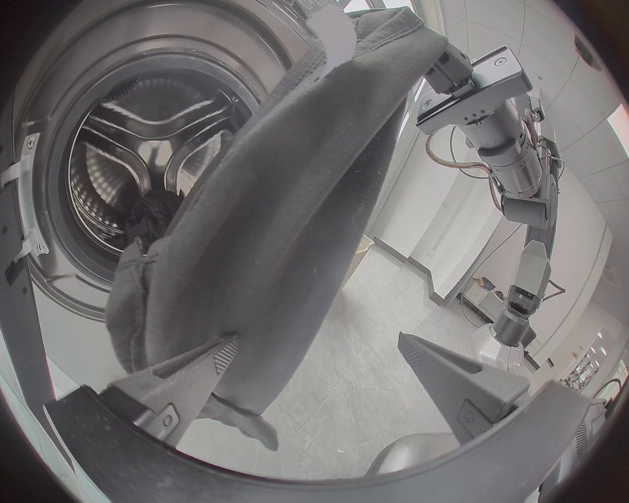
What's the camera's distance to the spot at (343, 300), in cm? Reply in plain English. Measured from the camera, the spot at (343, 300) is 91.8 cm away.
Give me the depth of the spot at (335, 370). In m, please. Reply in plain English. The distance between the lens and the spot at (335, 370) is 0.527 m.
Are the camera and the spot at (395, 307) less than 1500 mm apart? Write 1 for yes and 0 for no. 1
